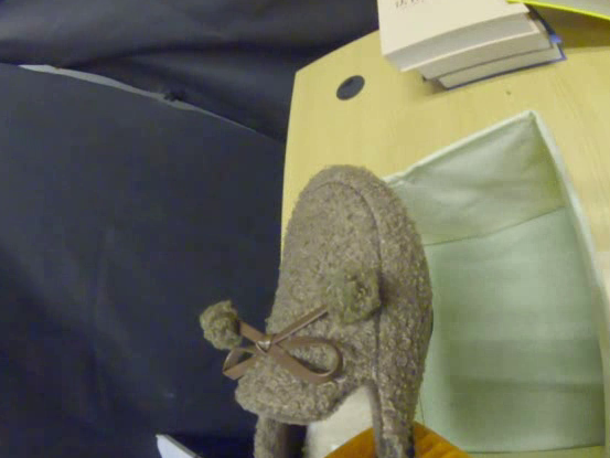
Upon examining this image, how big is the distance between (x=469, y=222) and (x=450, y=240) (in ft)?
0.164

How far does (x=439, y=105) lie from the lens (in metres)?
0.430

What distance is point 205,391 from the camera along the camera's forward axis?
2.949ft

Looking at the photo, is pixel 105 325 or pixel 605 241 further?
pixel 105 325

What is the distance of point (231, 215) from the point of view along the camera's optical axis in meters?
0.935

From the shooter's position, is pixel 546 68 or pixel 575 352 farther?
pixel 546 68

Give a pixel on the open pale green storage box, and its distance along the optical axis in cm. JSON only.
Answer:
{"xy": [512, 323], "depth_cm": 27.6}

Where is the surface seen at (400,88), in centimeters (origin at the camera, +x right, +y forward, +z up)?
(13.0, 49.0, 25.0)

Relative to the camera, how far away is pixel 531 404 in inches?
9.26

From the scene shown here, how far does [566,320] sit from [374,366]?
0.789ft

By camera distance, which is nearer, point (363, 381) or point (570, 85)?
point (363, 381)

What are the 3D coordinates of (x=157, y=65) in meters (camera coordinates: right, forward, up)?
(-0.372, 0.692, 0.448)

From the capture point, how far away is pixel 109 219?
0.752m

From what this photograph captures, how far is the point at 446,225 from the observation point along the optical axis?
30.5cm

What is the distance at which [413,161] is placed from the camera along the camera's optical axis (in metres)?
0.433

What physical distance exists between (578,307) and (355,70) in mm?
561

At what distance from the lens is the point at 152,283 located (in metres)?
0.830

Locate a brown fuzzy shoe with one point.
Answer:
(334, 311)

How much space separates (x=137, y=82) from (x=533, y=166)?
2.864 ft
